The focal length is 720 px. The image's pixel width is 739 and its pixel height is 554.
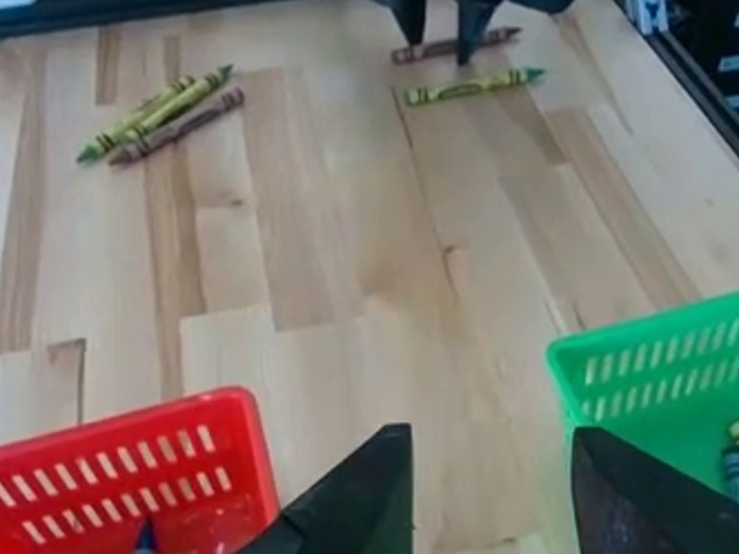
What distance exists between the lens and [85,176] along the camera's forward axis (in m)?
0.423

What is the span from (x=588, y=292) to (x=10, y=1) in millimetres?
423

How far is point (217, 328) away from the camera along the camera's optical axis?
1.129 ft

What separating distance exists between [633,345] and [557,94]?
231mm

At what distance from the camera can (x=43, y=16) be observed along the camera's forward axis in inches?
20.36

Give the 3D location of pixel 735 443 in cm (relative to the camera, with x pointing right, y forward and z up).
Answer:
(14.9, 27.7, -6.7)

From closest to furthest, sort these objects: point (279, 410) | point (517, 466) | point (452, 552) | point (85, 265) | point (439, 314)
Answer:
point (452, 552) < point (517, 466) < point (279, 410) < point (439, 314) < point (85, 265)

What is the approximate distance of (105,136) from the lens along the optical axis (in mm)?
436

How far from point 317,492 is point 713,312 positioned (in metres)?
0.230

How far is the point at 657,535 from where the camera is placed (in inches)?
2.77

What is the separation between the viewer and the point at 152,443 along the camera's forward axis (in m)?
0.255

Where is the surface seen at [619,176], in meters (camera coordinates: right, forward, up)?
(0.139, 0.395, 0.055)

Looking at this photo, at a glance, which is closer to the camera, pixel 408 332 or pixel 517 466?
pixel 517 466

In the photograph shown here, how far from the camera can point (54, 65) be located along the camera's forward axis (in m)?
0.496

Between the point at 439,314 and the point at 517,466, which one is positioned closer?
the point at 517,466

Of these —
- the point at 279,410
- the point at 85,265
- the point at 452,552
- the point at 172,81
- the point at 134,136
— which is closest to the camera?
the point at 452,552

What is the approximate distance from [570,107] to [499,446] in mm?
237

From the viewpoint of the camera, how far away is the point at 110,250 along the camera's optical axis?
38.3 centimetres

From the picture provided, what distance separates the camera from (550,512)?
0.890ft

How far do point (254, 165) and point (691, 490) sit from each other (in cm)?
36.7

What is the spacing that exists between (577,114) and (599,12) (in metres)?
0.120

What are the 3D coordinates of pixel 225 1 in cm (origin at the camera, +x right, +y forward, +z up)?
(-9.9, 53.0, 19.3)

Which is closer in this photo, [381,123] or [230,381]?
[230,381]
